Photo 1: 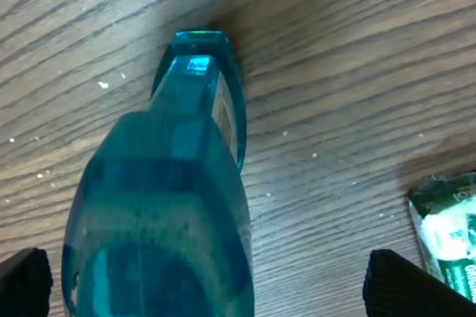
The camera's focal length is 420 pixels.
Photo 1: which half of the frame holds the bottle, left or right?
left
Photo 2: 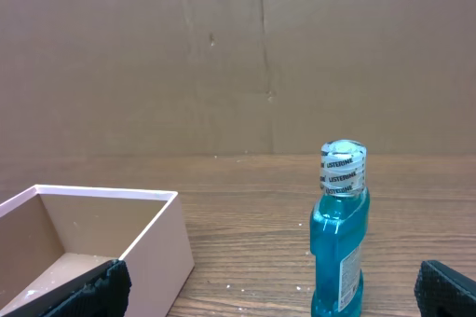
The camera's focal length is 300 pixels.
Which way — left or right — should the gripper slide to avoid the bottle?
left
